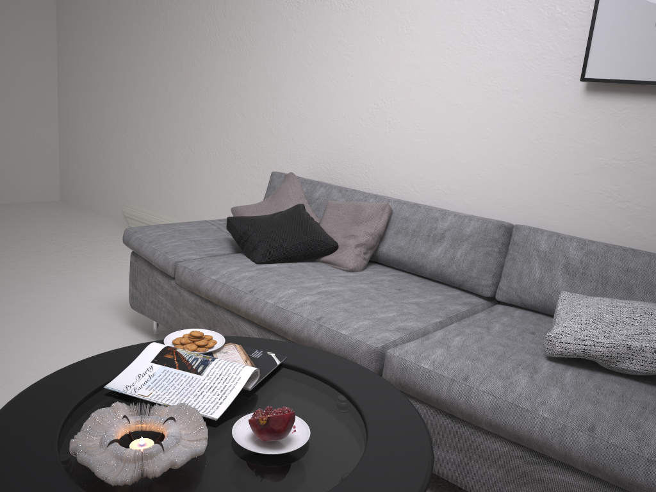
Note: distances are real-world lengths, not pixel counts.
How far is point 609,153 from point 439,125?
2.70ft

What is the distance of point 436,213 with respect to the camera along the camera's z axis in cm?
254

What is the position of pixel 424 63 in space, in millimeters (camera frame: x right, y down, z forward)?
(370, -923, 2853)

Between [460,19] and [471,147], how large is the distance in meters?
0.61

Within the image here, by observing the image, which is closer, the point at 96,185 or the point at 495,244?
the point at 495,244

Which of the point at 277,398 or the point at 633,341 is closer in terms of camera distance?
the point at 277,398

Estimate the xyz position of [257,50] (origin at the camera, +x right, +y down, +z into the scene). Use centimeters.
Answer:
(-59, -124, 360)

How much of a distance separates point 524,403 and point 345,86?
219 centimetres

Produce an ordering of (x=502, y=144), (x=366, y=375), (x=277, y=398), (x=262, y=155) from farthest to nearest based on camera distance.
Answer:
(x=262, y=155) > (x=502, y=144) > (x=366, y=375) > (x=277, y=398)

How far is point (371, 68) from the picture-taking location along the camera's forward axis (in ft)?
10.0

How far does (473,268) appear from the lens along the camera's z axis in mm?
2384

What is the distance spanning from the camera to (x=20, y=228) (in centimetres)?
442

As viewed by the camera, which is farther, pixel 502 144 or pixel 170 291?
pixel 502 144

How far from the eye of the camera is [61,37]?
5.18 metres

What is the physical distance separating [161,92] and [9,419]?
3.55 meters

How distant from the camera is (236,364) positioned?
1419 mm

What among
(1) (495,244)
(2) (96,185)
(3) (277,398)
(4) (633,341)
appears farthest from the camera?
(2) (96,185)

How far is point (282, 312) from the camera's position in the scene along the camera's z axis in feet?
6.67

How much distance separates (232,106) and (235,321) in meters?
2.05

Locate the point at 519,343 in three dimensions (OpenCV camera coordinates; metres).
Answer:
(0.56, 0.32, 1.88)

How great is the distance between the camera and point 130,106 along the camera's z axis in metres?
4.60

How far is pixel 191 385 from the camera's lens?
4.44 feet

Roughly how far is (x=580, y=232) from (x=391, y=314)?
1.00 m
